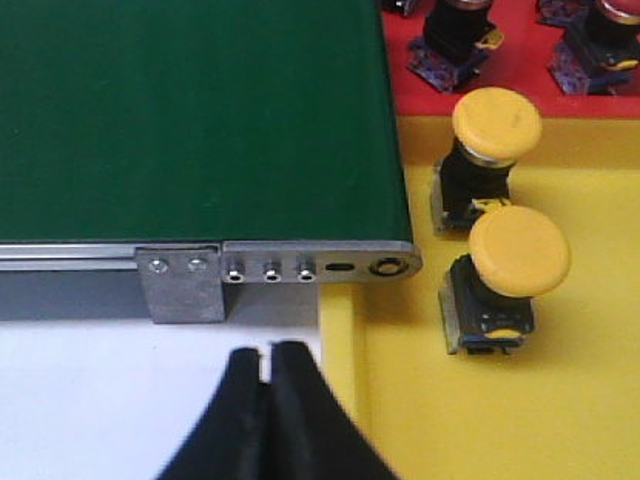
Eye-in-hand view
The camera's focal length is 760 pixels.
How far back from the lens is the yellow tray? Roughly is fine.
323 millimetres

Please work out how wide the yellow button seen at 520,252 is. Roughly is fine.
36 millimetres

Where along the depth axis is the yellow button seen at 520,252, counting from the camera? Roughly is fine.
287 millimetres

